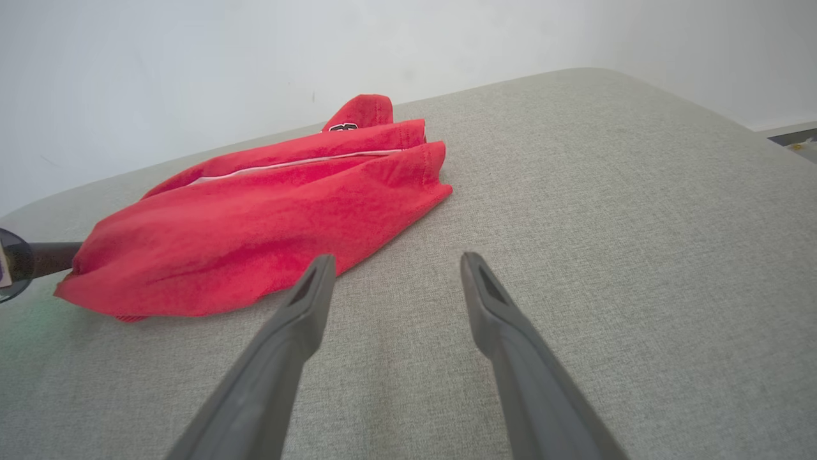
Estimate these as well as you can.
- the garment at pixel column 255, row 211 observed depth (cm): 19.7
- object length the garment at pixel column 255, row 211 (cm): 26.8
